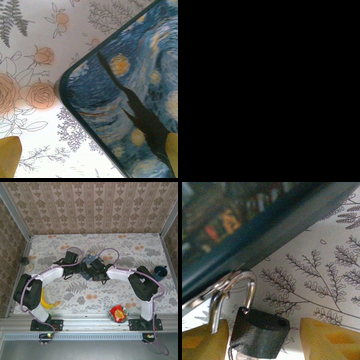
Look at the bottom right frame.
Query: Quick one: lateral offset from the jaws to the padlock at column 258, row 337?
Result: Left by 0.003 m
